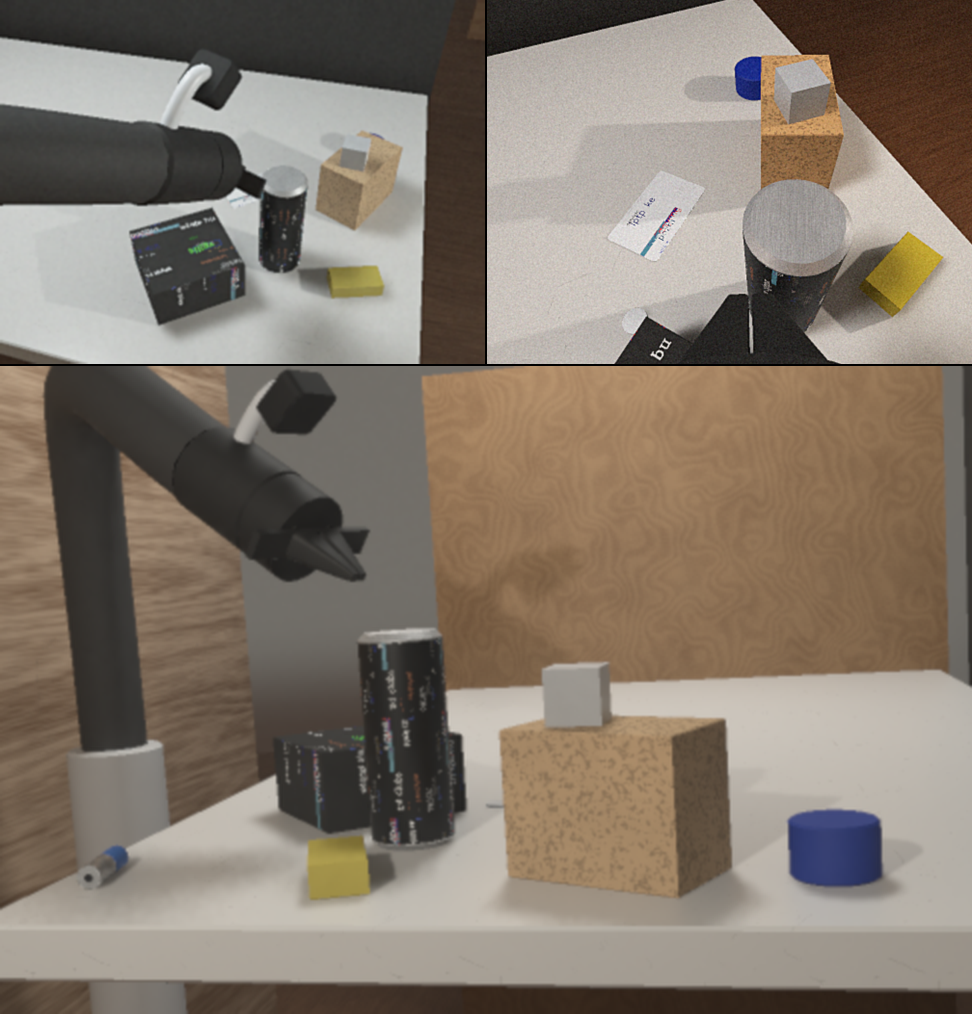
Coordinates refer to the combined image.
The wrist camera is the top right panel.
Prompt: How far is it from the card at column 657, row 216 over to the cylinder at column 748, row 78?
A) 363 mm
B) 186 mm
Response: B

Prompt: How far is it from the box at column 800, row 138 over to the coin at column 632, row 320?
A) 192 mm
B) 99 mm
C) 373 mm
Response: A

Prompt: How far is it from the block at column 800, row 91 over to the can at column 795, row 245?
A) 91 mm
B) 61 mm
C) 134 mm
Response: C

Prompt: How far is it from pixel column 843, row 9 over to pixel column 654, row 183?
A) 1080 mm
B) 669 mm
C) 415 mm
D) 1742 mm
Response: D

